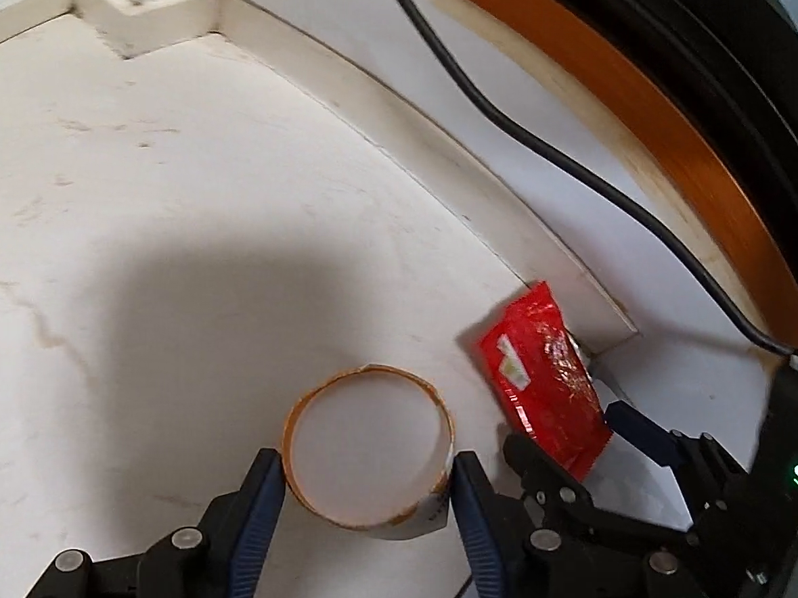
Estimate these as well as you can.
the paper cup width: 0.046 m
